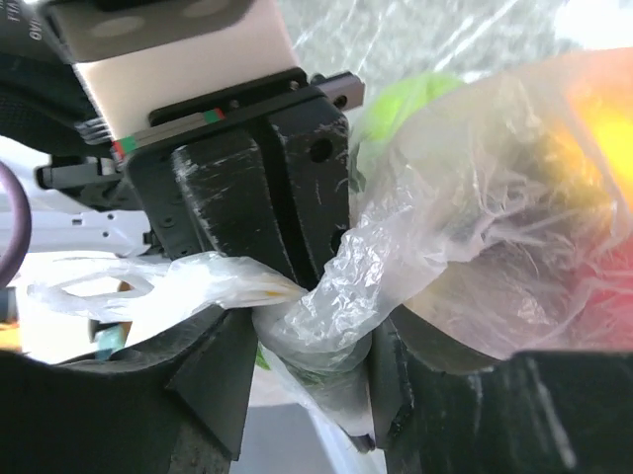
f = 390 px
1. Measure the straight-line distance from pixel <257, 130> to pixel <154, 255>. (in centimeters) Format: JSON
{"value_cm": 35.6}
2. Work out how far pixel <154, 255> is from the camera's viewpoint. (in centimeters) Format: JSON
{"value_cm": 42.0}
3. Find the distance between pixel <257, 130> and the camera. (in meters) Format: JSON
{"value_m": 0.109}
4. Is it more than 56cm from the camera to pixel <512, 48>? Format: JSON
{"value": false}
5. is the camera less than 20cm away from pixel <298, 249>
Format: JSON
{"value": true}
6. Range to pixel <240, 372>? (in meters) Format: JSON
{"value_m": 0.112}
